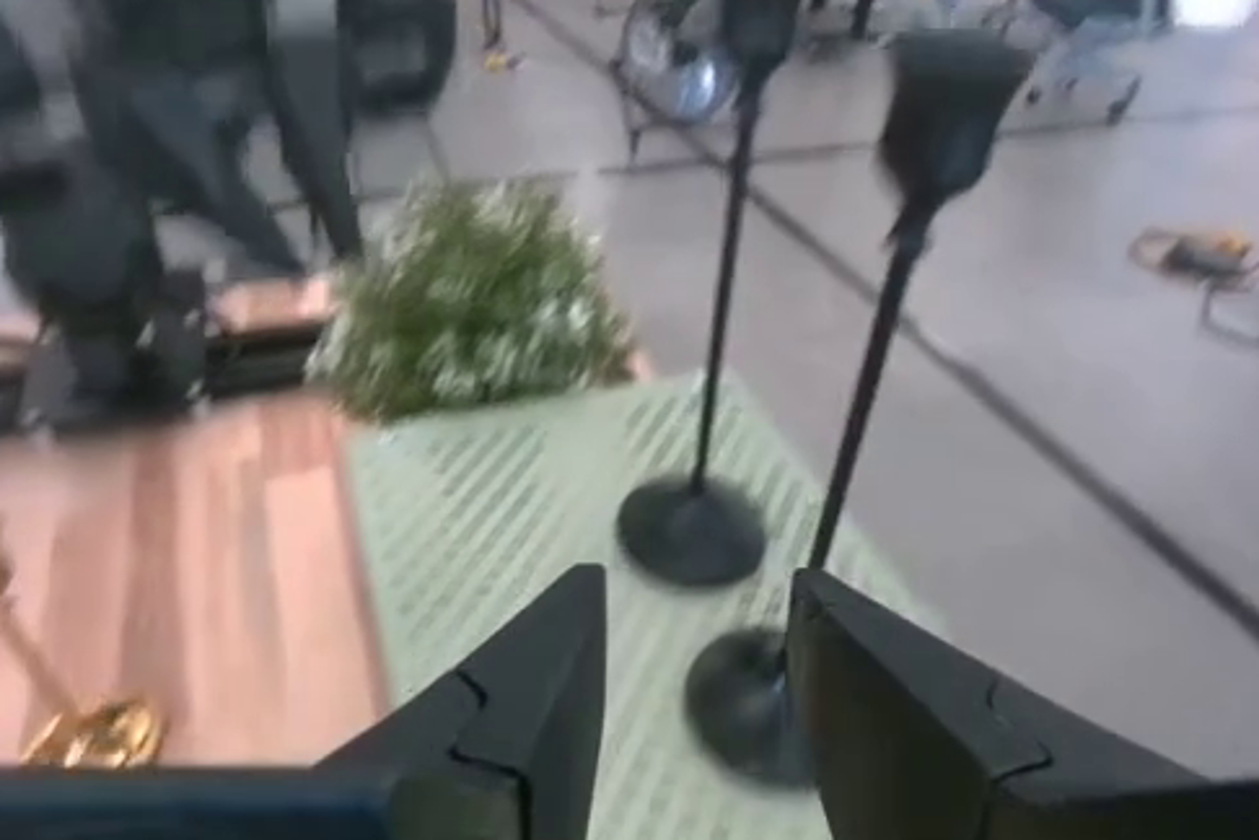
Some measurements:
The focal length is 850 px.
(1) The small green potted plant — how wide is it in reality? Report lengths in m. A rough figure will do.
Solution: 0.15 m.
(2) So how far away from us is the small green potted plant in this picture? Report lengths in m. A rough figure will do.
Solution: 0.45 m.
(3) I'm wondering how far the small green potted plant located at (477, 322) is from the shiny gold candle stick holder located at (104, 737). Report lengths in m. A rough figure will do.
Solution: 0.28 m.
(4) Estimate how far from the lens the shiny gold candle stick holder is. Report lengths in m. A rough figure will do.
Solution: 0.42 m.
